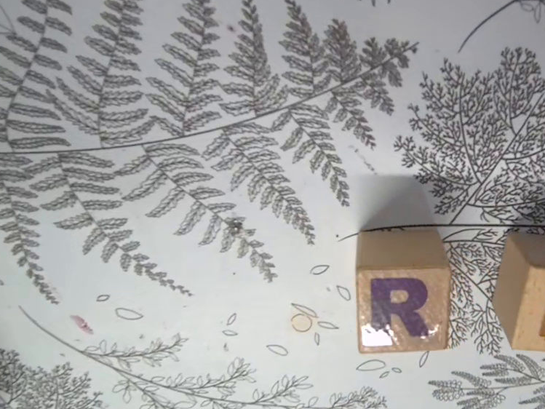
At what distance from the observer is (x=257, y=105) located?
165 millimetres

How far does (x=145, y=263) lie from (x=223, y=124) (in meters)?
0.054

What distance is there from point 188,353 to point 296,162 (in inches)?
3.12

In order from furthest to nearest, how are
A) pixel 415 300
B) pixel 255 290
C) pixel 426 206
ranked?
pixel 255 290
pixel 426 206
pixel 415 300

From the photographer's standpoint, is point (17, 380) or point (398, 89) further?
point (17, 380)

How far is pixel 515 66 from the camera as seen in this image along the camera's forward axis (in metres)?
0.146

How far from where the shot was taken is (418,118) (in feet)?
0.514

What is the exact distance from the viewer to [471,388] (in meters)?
0.183

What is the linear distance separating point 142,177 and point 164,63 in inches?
1.34

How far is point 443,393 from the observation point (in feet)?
0.609

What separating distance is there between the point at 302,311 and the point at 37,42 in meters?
0.107

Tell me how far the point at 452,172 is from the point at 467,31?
0.042m

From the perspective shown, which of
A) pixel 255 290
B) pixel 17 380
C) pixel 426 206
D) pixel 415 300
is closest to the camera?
pixel 415 300

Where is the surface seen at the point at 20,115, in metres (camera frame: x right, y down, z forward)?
(-0.068, -0.023, 0.179)

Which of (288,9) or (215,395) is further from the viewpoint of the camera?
(215,395)

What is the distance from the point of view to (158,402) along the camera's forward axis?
0.205 m

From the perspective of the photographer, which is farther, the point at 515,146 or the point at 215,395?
the point at 215,395

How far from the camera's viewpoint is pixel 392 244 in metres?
0.159

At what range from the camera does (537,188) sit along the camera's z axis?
0.155 metres

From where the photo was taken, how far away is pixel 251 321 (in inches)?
7.43

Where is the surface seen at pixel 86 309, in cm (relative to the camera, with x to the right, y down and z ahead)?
(-5.9, 3.5, 19.7)

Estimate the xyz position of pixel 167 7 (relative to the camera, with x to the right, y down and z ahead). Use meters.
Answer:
(-0.026, -0.051, 0.162)
